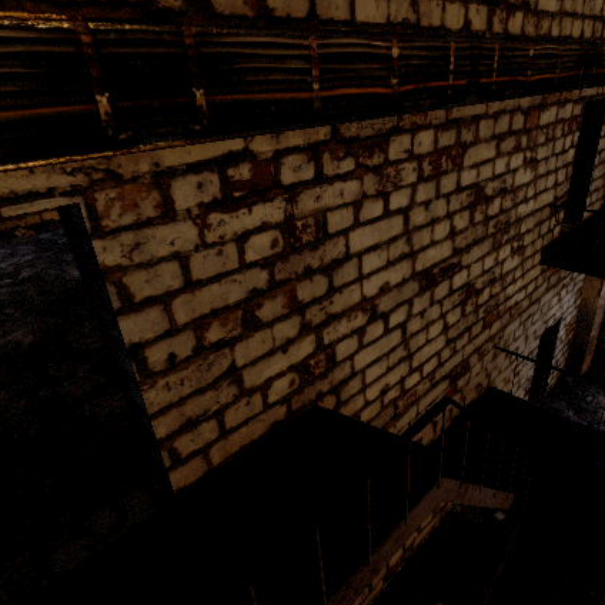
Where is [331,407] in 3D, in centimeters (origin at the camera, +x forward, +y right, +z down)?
(454, 31, 107)

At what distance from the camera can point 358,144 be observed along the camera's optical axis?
3.81 meters

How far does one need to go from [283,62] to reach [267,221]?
1020mm

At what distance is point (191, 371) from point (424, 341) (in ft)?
10.4

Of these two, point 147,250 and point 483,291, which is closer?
point 147,250

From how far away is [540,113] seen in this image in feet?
19.5

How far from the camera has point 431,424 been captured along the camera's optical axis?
20.7 feet

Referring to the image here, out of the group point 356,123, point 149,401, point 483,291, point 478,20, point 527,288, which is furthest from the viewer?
point 527,288

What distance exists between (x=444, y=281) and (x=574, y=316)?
6788mm

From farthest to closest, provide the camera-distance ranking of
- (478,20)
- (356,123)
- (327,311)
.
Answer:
1. (478,20)
2. (327,311)
3. (356,123)

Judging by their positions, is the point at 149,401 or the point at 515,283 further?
the point at 515,283

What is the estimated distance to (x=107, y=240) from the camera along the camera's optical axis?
2697mm

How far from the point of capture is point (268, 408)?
12.9 feet

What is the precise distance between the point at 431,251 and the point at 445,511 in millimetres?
5251

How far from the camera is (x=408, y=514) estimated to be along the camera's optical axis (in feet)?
10.2

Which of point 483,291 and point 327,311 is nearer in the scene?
point 327,311

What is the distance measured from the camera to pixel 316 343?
13.5 feet

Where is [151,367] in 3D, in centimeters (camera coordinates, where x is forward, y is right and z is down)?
(308, -96, 43)

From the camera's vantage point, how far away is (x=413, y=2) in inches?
149

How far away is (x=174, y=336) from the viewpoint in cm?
313

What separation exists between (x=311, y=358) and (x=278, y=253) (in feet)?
3.58

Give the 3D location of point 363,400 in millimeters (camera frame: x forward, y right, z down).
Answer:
(4901, 674, 1081)

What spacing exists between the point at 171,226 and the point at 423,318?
10.9 feet
